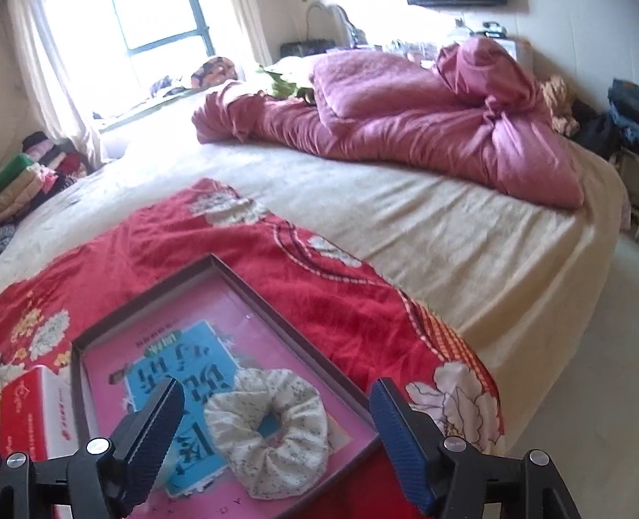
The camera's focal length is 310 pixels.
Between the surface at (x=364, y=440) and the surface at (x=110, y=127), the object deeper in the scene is the surface at (x=110, y=127).
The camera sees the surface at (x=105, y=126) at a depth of 7.1 ft.
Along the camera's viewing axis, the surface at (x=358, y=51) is 3.0 ft out.
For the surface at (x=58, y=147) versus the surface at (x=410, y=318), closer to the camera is the surface at (x=410, y=318).
